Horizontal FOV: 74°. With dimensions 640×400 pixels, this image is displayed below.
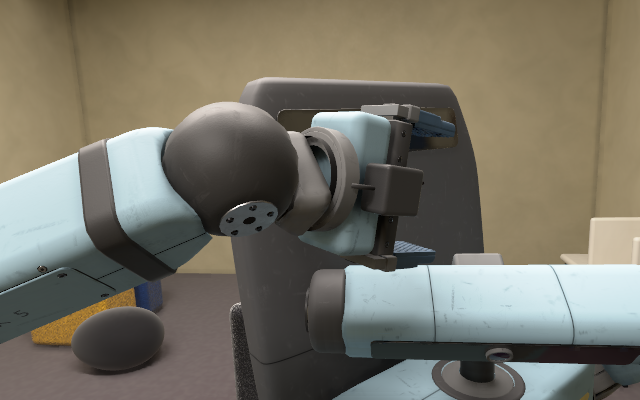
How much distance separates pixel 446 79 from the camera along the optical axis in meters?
3.669

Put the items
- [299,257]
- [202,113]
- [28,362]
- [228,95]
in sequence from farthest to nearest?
[228,95]
[28,362]
[299,257]
[202,113]

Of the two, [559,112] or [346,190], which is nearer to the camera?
[346,190]

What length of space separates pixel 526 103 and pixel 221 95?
2.731 meters

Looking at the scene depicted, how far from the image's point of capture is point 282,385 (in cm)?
47.4

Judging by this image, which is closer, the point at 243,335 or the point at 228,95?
the point at 243,335

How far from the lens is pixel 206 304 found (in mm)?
3557

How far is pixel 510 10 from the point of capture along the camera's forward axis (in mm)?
3499

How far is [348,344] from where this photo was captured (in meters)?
0.410

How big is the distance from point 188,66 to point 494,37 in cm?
275.7

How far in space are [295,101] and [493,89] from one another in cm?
358.1

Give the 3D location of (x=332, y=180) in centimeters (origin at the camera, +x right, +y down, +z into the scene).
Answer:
(0.8, -1.2, 25.7)

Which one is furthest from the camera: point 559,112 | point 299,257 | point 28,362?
point 559,112

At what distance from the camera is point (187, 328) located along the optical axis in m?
3.130

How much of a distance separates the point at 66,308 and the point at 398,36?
12.569 feet

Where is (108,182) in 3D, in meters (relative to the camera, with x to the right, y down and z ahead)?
(-0.105, -0.009, 0.211)

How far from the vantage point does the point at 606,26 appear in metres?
3.409

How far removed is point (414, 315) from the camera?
0.397 meters

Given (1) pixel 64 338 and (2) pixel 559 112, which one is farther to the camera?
(2) pixel 559 112

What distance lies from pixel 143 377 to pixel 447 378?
2.504m

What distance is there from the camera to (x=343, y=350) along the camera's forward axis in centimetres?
42.1

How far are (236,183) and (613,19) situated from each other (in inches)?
162.45

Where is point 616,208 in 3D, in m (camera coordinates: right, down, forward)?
(2.325, 0.067, 3.313)
